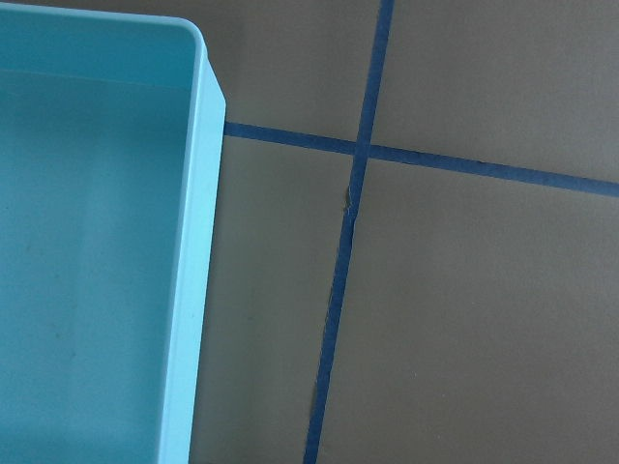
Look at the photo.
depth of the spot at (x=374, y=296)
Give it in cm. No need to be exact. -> 34 cm
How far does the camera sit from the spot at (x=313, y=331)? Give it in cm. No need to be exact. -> 34 cm
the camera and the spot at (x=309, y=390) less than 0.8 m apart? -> yes
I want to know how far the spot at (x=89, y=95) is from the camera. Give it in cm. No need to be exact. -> 34 cm
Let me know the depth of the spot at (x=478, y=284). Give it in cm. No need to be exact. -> 34 cm
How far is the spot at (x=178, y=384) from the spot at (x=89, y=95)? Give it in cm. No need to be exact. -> 22 cm
